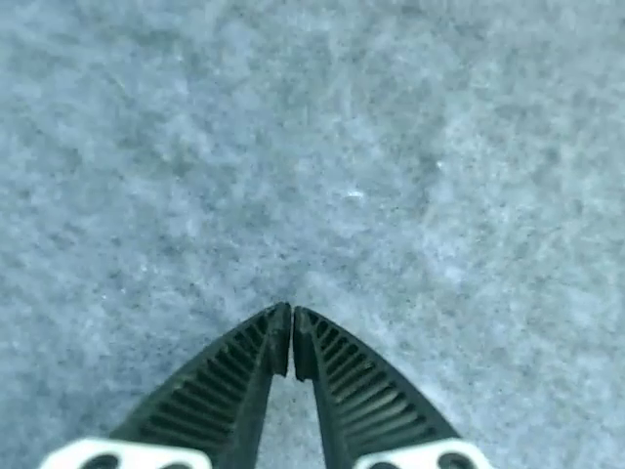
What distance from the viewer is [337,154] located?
140 millimetres

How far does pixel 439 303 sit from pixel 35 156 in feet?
0.421

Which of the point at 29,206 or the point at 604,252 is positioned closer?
the point at 29,206

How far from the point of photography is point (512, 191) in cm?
14.6

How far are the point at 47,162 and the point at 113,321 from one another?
5.0 cm

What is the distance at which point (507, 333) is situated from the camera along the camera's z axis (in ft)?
0.462

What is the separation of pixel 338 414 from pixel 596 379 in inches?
4.04

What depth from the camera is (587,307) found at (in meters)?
0.145

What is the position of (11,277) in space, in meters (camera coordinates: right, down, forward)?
(-0.088, 0.012, 0.124)

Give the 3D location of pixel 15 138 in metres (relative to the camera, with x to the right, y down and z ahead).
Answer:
(-0.090, -0.028, 0.128)

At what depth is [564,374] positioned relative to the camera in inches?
5.58

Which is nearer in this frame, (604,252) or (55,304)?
(55,304)

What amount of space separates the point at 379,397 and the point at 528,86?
0.119 m

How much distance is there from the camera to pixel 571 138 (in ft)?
0.496

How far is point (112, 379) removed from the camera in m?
0.124

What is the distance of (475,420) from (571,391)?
34mm

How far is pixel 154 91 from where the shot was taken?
5.29 inches

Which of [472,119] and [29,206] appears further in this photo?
[472,119]

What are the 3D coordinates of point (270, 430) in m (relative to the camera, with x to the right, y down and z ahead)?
(-0.015, 0.056, 0.127)

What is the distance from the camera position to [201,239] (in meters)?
0.132

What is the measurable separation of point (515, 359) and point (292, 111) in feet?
0.346
